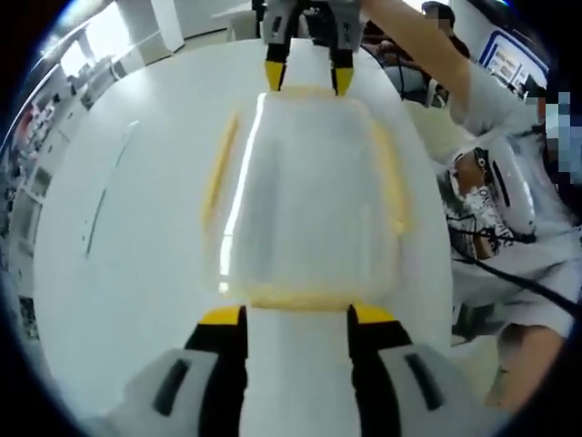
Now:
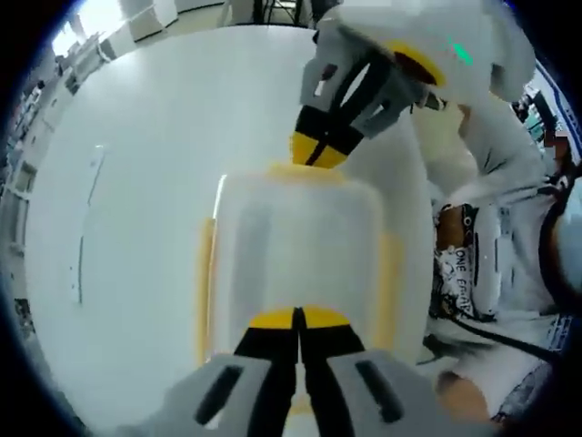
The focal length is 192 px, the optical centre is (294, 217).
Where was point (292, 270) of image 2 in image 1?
[305, 184]
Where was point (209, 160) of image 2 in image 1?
[233, 117]
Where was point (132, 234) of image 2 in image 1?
[158, 174]
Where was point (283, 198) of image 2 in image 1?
[294, 135]
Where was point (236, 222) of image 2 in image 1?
[256, 151]
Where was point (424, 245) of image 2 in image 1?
[427, 176]
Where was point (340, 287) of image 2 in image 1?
[353, 200]
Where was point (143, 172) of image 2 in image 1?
[174, 131]
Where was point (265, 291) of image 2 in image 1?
[280, 202]
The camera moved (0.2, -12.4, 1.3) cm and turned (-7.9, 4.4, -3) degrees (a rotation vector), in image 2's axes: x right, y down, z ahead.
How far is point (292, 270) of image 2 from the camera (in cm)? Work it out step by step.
In image 1: (305, 184)
Lens distortion: small
Without the rotation = (305, 184) rotated by (7.9, -4.4, 3) degrees = (293, 156)
Shift in y = 156 - 270 = -114 px
Pixels from centre = 156 - 217 = -61 px
Depth = (focal length · move down - pixels from centre · move ahead) / shift = (192 · (-12.4) - (-61) · 1.3) / (-114) = (-2380.8 - (-79.3)) / (-114) = -2301.5 / (-114) = 20.2 cm
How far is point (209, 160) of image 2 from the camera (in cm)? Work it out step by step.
In image 1: (233, 117)
Lens distortion: too large to triangulate
Depth by eye ≈ 21.5 cm
